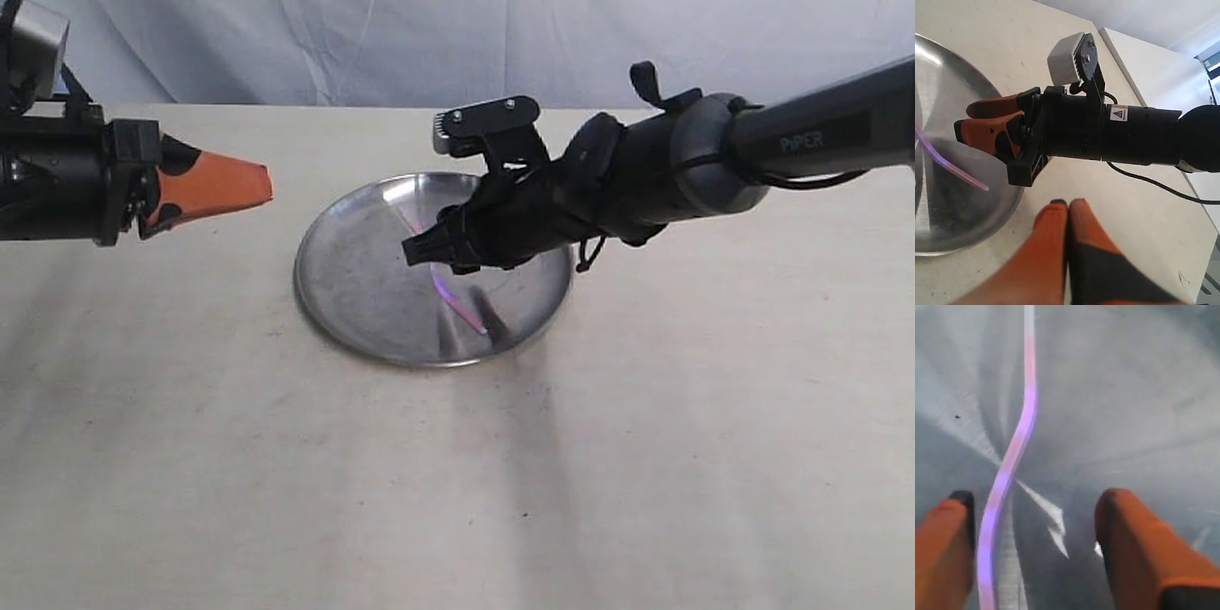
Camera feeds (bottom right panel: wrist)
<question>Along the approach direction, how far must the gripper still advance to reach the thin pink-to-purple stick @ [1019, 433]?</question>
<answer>61 millimeters</answer>
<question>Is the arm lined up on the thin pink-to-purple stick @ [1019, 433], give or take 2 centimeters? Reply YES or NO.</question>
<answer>YES</answer>
